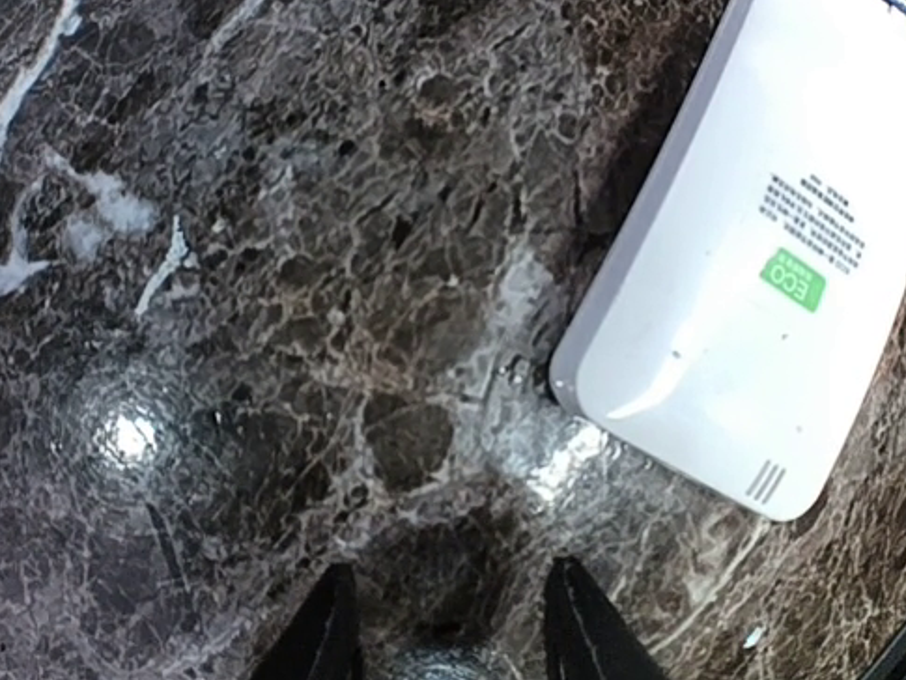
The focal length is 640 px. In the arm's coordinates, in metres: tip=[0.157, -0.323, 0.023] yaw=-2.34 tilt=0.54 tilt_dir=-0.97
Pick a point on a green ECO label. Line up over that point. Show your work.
Green ECO label: at (785, 273)
Spot straight below the gripper: (446, 561)
Gap right in the image: about 0.055 m
Gap up in the image: about 0.049 m
Image right, in the arm's axes = (cos(yaw), sin(yaw)) = (cos(-2.34), sin(-2.34)) = (-0.696, -0.718)
Image up, in the arm's axes = (-sin(yaw), cos(yaw)) = (0.718, -0.696)
Move = gap right * image right + gap up * image up = 0.055 * (-0.696, -0.718) + 0.049 * (0.718, -0.696) = (-0.003, -0.074) m
New position = tip + move = (0.157, -0.323) + (-0.003, -0.074) = (0.154, -0.397) m
Distance to move = sqrt((-0.003)^2 + (-0.074)^2) = 0.074 m
Lined up before moving (within 0.02 m)? 0.074 >= 0.02, so no
